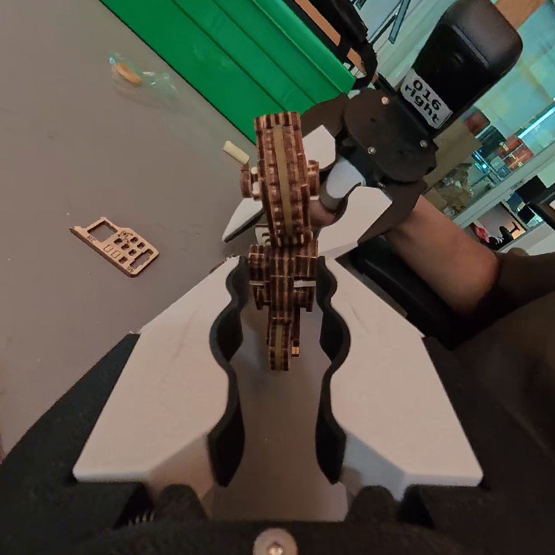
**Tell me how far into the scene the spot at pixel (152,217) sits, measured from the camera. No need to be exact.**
24 centimeters

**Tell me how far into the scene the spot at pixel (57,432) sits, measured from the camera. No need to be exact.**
7 centimeters

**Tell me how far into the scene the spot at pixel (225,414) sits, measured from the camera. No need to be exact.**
7 centimeters

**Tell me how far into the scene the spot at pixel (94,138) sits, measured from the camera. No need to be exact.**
25 centimeters

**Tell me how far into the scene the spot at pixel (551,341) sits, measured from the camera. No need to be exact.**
29 centimeters

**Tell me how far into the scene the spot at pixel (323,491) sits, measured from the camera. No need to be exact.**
19 centimeters

